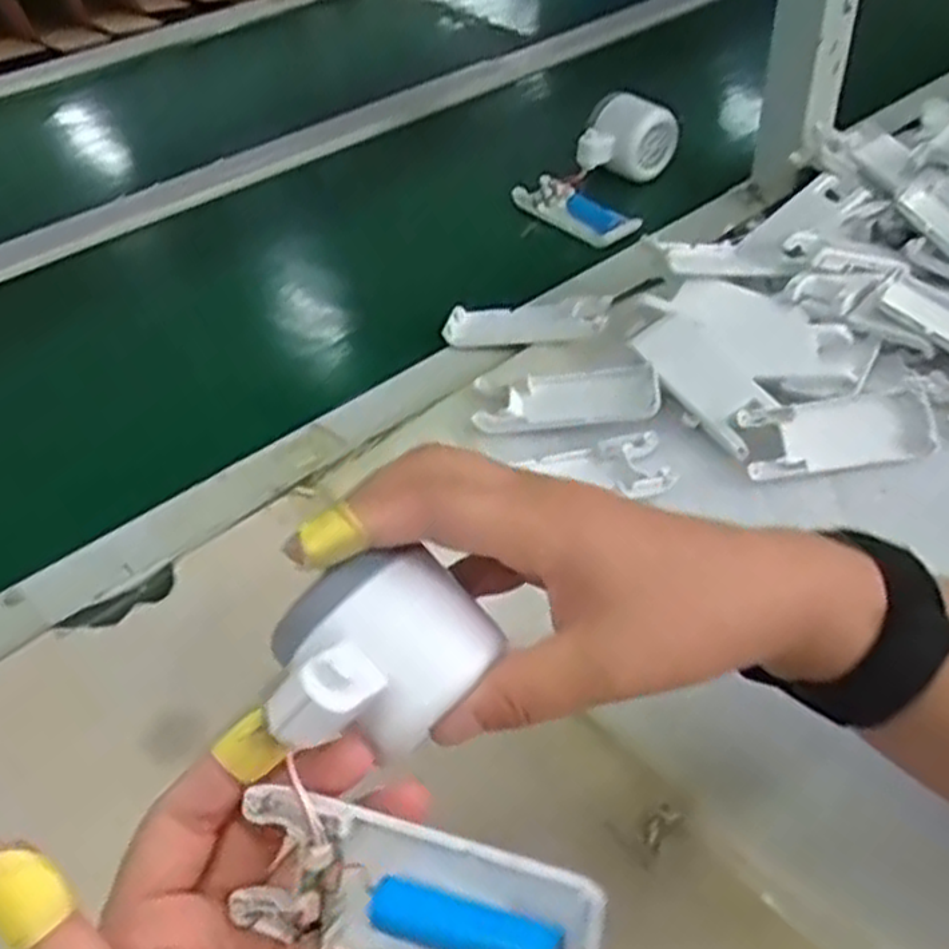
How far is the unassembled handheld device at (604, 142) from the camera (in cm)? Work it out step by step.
Opposite edges: (634, 94), (564, 233)
Real size ≈ 11.9 cm
Size in pixels = √((634 - 564)² + (233 - 94)²) = 156 px
Focal length ≈ 980 px
Depth = focal length × real size / size in pixels = 980 × 11.9 / 156 = 74.8 cm
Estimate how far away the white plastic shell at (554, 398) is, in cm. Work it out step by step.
Opposite edges: (471, 417), (660, 395)
Real size ≈ 11.1 cm
Size in pixels = √((660 - 471)² + (417 - 395)²) = 190 px
Depth = focal length × real size / size in pixels = 980 × 11.1 / 190 = 57.3 cm
